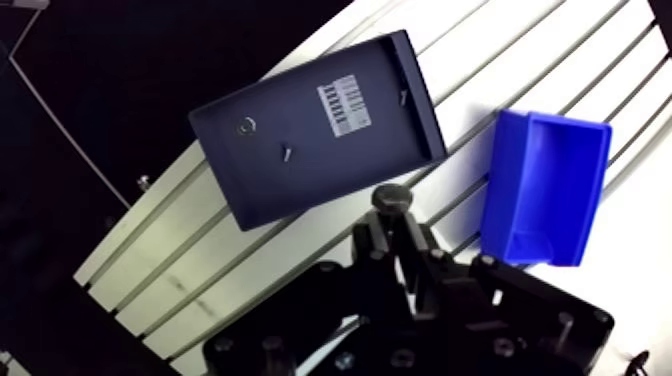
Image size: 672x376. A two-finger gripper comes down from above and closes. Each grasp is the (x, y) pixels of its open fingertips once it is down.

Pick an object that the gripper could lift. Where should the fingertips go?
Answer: [[337, 175], [346, 199]]

